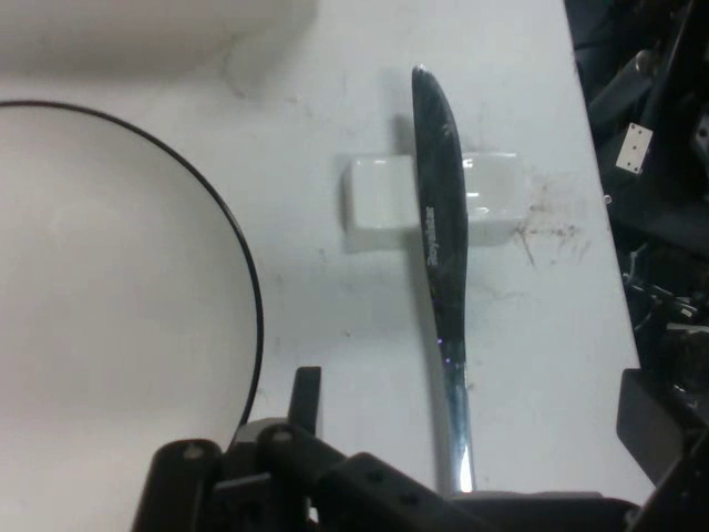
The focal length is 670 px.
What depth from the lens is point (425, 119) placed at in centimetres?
27.5

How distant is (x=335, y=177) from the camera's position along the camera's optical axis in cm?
28.8

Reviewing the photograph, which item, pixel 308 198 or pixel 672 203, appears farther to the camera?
pixel 672 203

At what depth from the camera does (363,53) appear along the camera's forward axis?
0.980ft

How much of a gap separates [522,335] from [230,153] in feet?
0.477

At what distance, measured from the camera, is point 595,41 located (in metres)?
0.758

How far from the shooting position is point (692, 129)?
0.602 metres

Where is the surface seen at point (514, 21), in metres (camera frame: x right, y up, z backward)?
(0.072, 0.110, -0.305)

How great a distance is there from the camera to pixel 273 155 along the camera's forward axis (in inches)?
11.35

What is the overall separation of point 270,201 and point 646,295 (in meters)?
0.464

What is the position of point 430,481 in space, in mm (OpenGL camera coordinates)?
(30, -87, -269)

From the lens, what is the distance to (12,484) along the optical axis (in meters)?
0.258

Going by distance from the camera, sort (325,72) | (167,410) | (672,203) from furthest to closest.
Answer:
(672,203) > (325,72) > (167,410)

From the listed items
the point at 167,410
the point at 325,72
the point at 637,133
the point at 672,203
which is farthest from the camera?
the point at 672,203

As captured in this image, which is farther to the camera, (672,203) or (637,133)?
(672,203)

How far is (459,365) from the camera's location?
0.273m

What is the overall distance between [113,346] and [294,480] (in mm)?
174

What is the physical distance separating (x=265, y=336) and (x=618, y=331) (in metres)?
0.148

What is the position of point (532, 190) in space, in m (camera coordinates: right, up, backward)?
(0.077, 0.033, -0.292)

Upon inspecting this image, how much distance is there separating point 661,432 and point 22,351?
0.231m

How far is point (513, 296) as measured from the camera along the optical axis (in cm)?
28.4

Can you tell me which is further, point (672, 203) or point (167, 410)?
point (672, 203)
